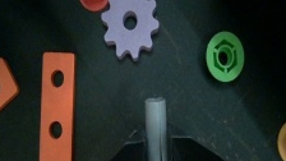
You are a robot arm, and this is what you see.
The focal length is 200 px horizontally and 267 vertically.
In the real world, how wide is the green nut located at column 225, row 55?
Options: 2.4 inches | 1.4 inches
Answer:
1.4 inches
